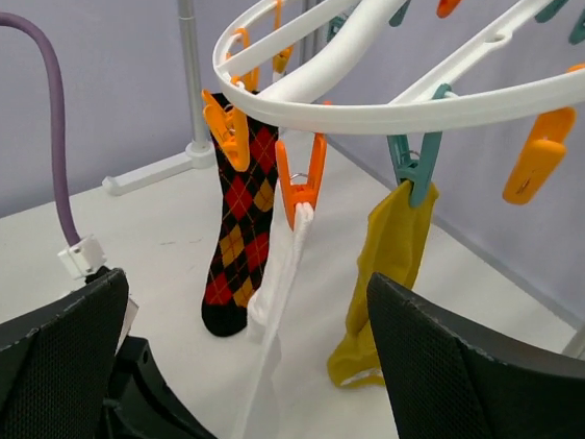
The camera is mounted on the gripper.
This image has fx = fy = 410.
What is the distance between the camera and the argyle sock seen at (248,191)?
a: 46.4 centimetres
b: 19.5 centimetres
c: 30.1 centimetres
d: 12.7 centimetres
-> a
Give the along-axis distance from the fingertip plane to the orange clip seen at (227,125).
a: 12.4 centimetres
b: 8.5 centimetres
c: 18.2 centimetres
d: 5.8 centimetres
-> c
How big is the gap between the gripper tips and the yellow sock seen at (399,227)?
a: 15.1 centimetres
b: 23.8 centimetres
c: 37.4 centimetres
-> a
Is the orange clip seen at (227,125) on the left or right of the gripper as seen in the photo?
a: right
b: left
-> b
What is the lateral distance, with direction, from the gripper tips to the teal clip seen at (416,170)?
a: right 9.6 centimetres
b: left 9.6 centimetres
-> a
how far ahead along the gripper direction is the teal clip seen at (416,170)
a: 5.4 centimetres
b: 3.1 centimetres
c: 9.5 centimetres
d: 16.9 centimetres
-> c
